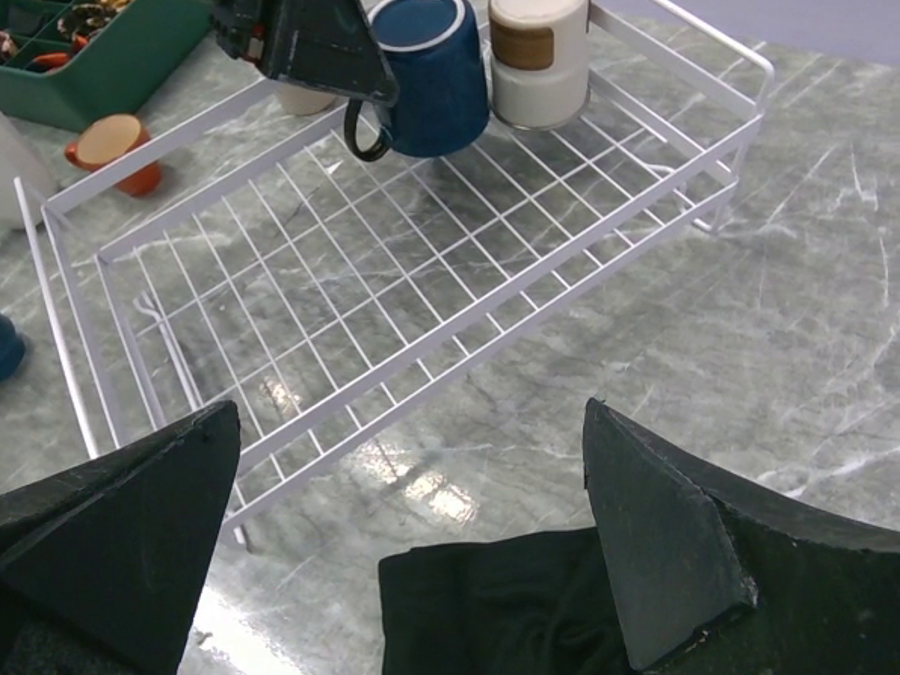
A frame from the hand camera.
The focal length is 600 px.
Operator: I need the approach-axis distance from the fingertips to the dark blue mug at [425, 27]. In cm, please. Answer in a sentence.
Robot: Moving straight along its axis, the tool tip reaches the level of the dark blue mug at [425, 27] after 33 cm.
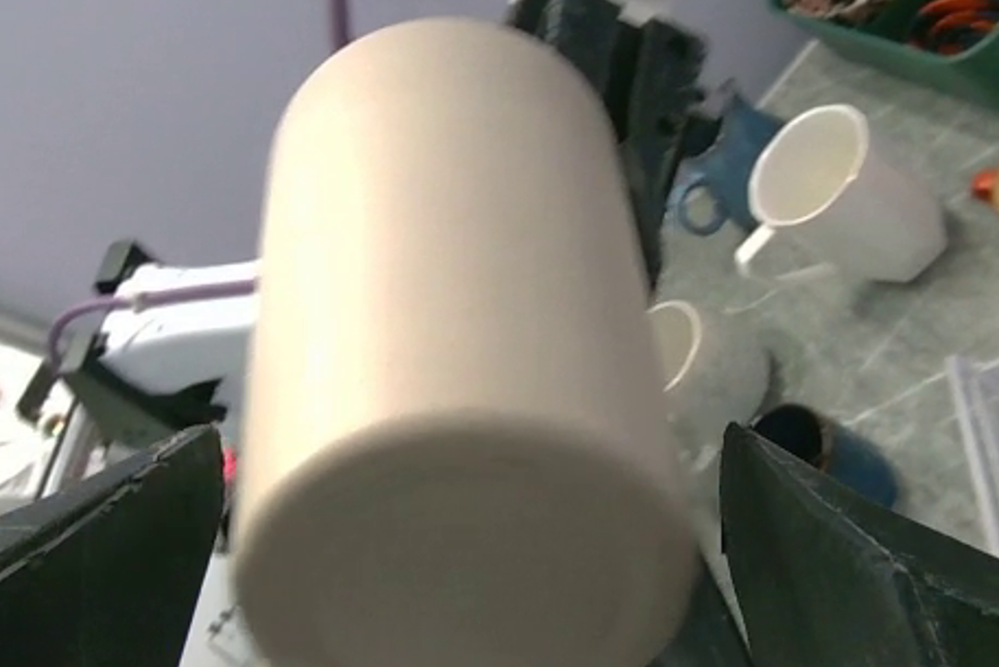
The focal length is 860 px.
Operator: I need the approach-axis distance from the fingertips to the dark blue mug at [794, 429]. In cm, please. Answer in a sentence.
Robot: Moving straight along its axis, the tool tip reaches the level of the dark blue mug at [794, 429] after 21 cm.
